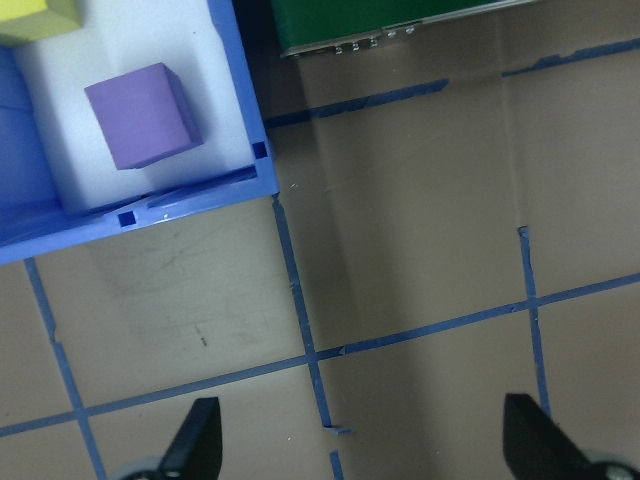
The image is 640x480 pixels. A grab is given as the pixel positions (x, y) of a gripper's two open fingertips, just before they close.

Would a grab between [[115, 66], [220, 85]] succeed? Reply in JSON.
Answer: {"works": false, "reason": "slips"}

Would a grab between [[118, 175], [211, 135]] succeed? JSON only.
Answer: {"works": false, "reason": "blocked"}

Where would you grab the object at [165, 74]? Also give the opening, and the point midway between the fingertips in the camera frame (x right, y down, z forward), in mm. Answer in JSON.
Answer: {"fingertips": [[101, 137], [199, 104]], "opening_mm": 82, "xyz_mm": [-139, -96, 371]}

